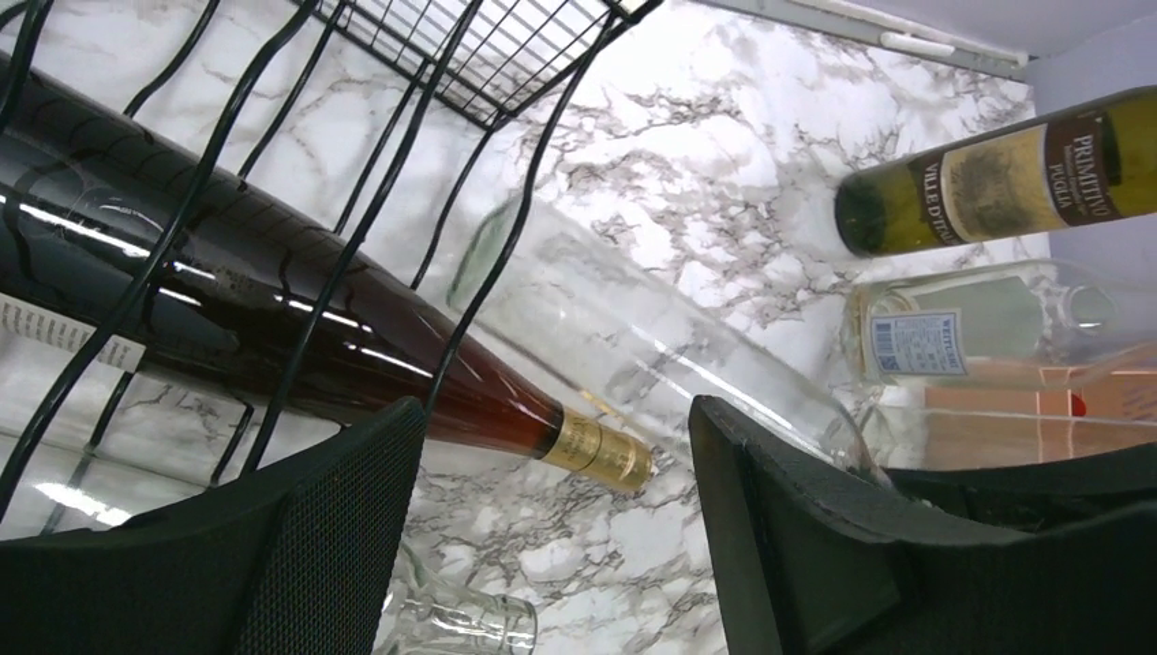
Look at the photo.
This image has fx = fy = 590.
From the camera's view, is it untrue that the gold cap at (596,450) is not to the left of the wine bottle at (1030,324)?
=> yes
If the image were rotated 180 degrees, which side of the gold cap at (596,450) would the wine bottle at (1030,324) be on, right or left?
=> left
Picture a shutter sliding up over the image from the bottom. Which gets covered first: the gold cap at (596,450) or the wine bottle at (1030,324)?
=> the gold cap
